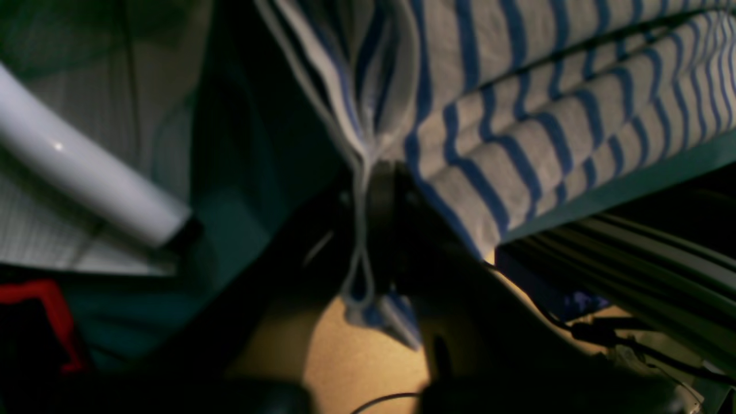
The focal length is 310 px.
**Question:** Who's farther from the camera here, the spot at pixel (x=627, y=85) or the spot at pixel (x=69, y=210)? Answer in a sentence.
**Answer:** Between the spot at pixel (x=627, y=85) and the spot at pixel (x=69, y=210), the greater distance from the camera belongs to the spot at pixel (x=627, y=85).

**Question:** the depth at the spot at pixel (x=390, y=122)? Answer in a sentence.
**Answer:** The distance between the lens and the spot at pixel (x=390, y=122) is 111 mm.

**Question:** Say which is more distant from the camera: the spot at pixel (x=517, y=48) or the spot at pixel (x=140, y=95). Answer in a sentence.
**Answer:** Of the spot at pixel (x=517, y=48) and the spot at pixel (x=140, y=95), the camera is farther from the spot at pixel (x=517, y=48).

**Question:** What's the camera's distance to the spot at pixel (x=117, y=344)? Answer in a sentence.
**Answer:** Along the camera's viewing axis, the spot at pixel (x=117, y=344) is 126 mm out.

